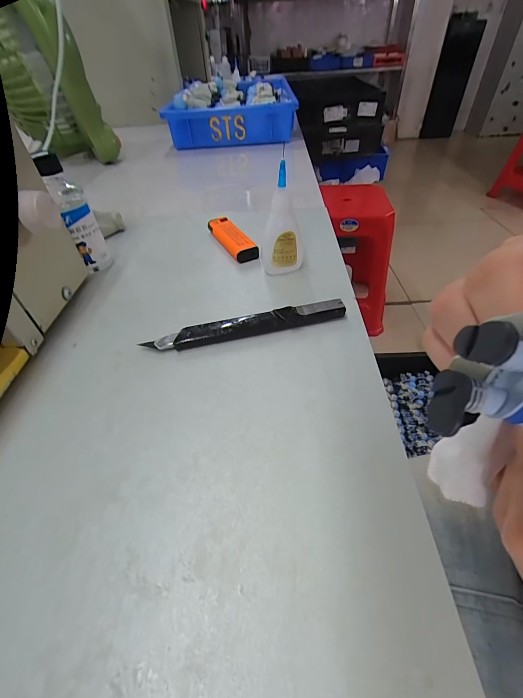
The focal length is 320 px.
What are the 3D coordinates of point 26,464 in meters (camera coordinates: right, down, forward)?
(-0.123, 0.060, 0.166)

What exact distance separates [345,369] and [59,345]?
202mm

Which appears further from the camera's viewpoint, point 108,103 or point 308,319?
point 108,103

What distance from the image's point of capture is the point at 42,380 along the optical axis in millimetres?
207

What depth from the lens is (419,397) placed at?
3.252 ft

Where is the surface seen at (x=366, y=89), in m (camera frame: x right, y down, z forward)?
(0.414, -1.021, 1.250)

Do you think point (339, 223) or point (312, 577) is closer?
point (312, 577)

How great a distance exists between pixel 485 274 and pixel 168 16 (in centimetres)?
84.4

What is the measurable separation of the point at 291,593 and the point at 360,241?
1.099 metres

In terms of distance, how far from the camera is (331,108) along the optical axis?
1.211 metres

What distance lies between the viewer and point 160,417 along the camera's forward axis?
0.598 feet

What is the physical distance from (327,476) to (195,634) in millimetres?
80

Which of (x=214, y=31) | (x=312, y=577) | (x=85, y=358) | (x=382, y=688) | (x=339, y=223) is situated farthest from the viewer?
(x=214, y=31)

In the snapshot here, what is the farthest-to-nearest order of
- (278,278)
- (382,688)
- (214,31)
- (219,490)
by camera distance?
(214,31)
(278,278)
(219,490)
(382,688)

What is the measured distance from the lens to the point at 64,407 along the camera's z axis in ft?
0.626

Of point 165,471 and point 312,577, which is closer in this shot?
point 312,577

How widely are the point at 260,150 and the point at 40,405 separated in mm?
572

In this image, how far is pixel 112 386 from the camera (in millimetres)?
202

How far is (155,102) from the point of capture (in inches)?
28.24

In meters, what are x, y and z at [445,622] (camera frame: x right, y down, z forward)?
(0.067, 0.099, 0.115)

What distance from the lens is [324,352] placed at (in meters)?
0.213

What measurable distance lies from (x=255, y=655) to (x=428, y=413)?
0.997 m

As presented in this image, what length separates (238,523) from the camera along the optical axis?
14.2cm
